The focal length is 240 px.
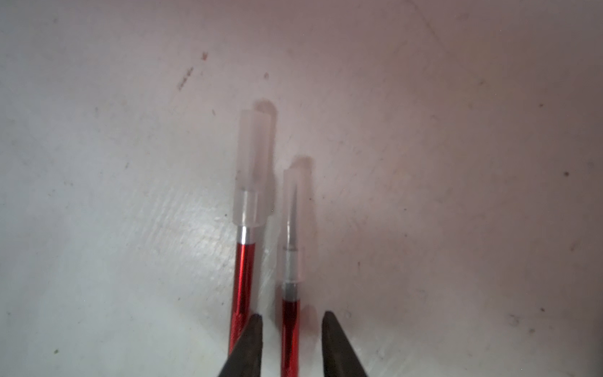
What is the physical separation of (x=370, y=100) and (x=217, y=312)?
0.106m

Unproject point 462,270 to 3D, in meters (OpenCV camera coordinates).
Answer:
(0.066, 0.032, 0.102)

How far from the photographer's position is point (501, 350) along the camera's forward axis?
4.16 inches

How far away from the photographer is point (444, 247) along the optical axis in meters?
0.101

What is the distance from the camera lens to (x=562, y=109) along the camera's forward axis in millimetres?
95

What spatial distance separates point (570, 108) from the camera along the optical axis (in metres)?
0.095

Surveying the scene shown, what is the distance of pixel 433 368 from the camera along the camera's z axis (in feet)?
0.352

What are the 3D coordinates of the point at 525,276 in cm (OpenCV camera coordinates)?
(9.1, 3.4, 10.2)

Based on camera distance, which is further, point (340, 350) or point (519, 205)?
point (519, 205)

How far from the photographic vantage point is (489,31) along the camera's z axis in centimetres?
9.2

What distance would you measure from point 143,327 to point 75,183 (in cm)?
6.7

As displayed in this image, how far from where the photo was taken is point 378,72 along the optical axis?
95 mm

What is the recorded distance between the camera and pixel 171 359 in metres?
0.109

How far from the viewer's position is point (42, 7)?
3.69 inches

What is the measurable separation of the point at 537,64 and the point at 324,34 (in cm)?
8.1

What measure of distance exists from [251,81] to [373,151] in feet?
0.180

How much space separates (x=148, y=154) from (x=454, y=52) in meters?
0.126

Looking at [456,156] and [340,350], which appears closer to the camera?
[340,350]

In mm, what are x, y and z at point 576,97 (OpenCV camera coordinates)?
(103, -32, 94)

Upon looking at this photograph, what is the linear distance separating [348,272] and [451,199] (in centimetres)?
5.0
